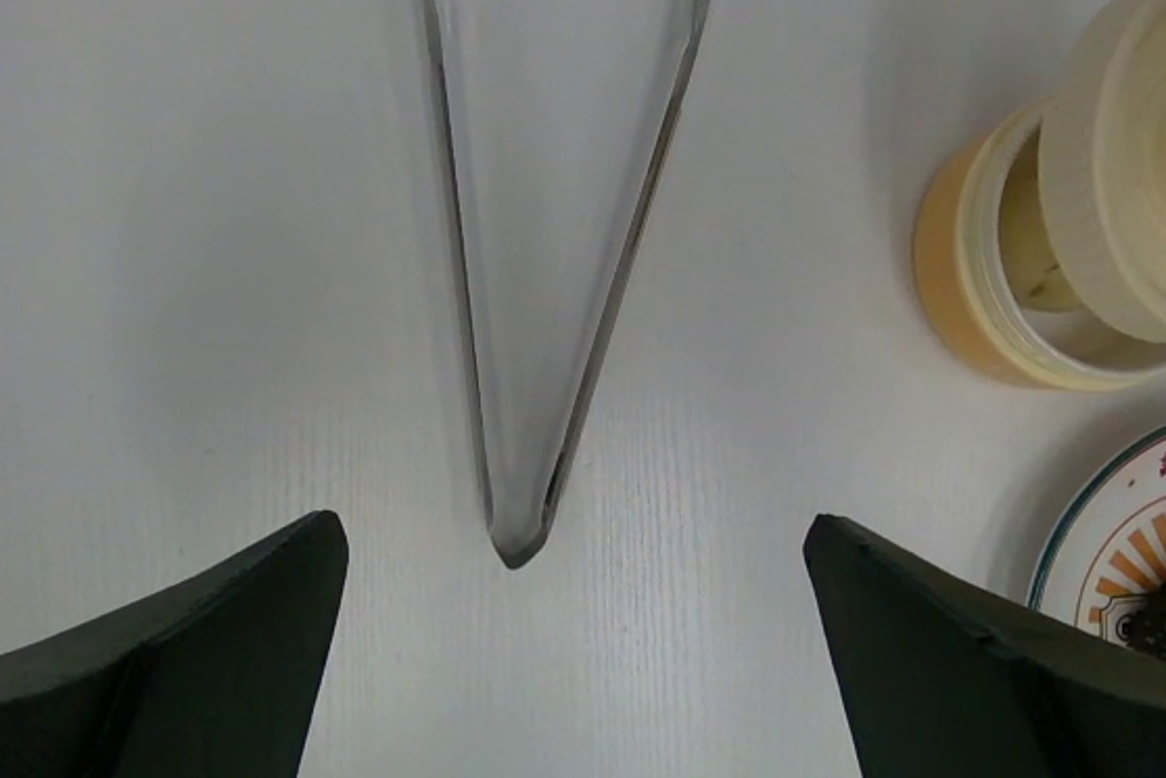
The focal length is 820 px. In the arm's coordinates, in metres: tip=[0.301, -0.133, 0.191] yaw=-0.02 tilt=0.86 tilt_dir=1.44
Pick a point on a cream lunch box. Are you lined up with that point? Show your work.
Cream lunch box: at (983, 281)
Where the gripper would land if lowered vertically: (530, 477)
Error right in the picture: about 0.163 m
Error up in the picture: about 0.075 m
Picture right, in the arm's axes = (cos(yaw), sin(yaw)) = (cos(-0.02), sin(-0.02)) = (1.000, -0.020)
Picture up, in the arm's axes = (-sin(yaw), cos(yaw)) = (0.020, 1.000)
Move = error right * picture right + error up * picture up = 0.163 * (1.000, -0.020) + 0.075 * (0.020, 1.000) = (0.165, 0.072) m
New position = tip + move = (0.301, -0.133) + (0.165, 0.072) = (0.466, -0.061) m
Length of the move = sqrt(0.165^2 + 0.072^2) = 0.180 m
Lined up (within 0.02 m)? 0.180 >= 0.02, so no
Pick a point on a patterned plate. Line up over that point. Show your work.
Patterned plate: at (1073, 532)
Where the gripper would land if lowered vertically: (530, 477)
Error right in the picture: about 0.231 m
Error up in the picture: about -0.023 m
Picture right, in the arm's axes = (cos(yaw), sin(yaw)) = (cos(-0.02), sin(-0.02)) = (1.000, -0.020)
Picture up, in the arm's axes = (-sin(yaw), cos(yaw)) = (0.020, 1.000)
Move = error right * picture right + error up * picture up = 0.231 * (1.000, -0.020) + (-0.023) * (0.020, 1.000) = (0.231, -0.028) m
New position = tip + move = (0.301, -0.133) + (0.231, -0.028) = (0.532, -0.161) m
Length of the move = sqrt(0.231^2 + (-0.028)^2) = 0.233 m
Lined up to begin with (within 0.02 m)? 0.233 >= 0.02, so no
